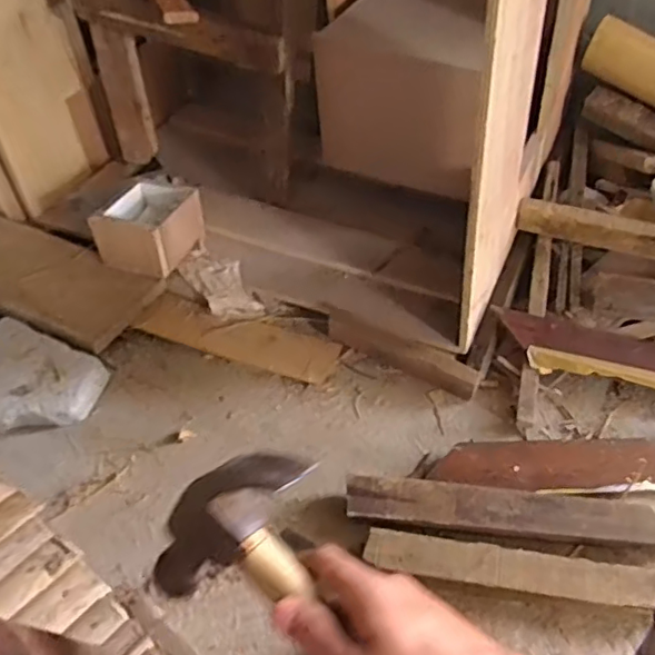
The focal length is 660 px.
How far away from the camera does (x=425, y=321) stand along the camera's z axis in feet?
3.94

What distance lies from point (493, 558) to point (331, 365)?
455 millimetres

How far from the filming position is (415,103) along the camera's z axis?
45.80 inches

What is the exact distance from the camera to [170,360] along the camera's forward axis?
4.058 ft

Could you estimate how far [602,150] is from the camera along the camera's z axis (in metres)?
1.35

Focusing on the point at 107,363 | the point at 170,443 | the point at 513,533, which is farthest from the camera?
the point at 107,363

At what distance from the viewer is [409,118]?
1196mm

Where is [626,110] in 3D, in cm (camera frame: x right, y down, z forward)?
(64.0, -46.6, 132.5)

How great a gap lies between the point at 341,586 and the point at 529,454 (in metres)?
0.70

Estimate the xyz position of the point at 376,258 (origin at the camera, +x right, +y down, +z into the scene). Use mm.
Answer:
(101, -132, 1272)

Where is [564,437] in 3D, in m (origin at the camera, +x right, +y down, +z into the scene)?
(0.401, 0.186, 1.062)

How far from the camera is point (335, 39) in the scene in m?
1.25

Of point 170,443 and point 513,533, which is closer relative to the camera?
point 513,533

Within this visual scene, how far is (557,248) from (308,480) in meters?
0.65

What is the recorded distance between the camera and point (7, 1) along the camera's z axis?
1291mm

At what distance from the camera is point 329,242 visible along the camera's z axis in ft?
4.26

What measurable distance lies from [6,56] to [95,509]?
832mm

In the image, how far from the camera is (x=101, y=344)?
4.178 ft

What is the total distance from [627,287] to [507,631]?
0.61m

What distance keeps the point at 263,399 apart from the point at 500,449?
1.353 ft

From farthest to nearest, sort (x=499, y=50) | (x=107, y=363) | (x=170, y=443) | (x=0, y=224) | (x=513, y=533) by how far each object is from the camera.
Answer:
(x=0, y=224) > (x=107, y=363) > (x=170, y=443) > (x=513, y=533) > (x=499, y=50)

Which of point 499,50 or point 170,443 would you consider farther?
point 170,443

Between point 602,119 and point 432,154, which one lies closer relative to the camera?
point 432,154
